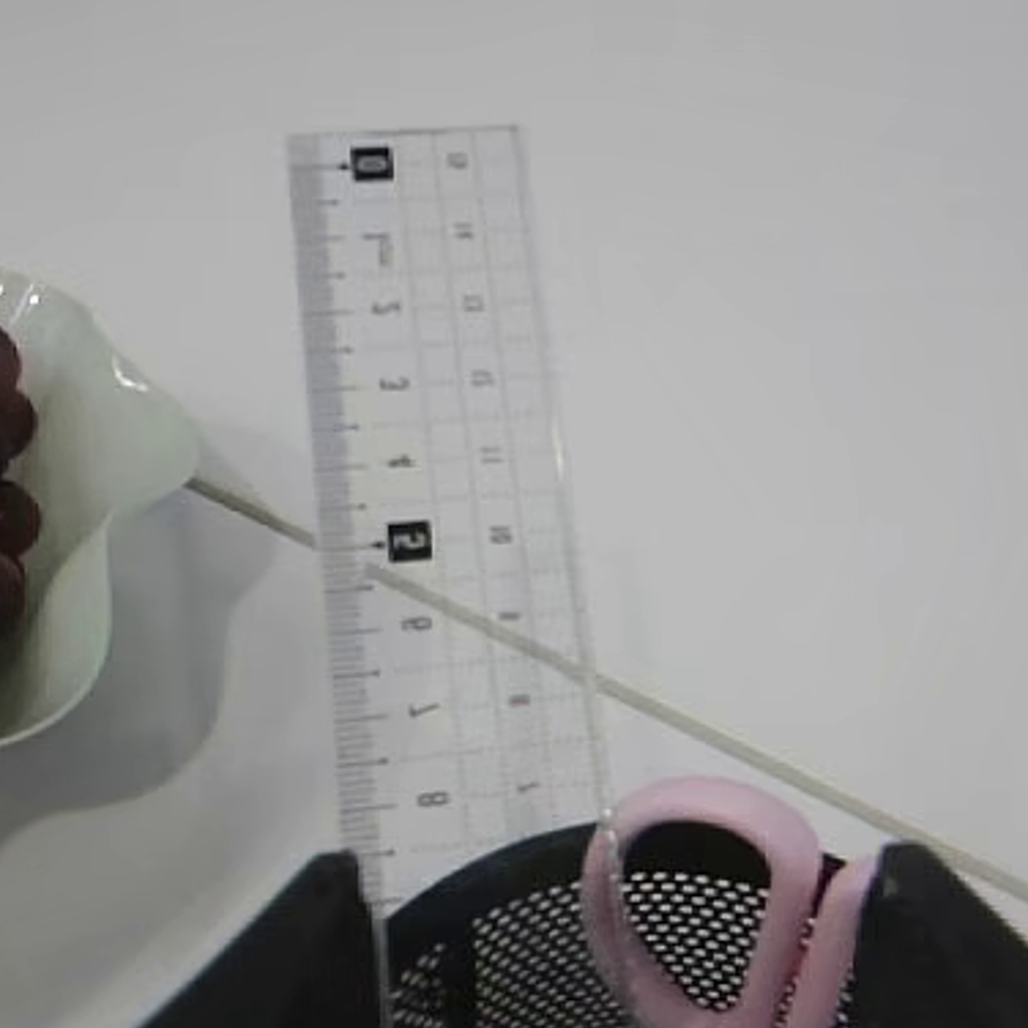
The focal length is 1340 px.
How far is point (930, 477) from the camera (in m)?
0.387
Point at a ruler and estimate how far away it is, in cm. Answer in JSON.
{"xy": [468, 745], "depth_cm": 15.0}
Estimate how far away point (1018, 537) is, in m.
0.368
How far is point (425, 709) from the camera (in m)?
0.151
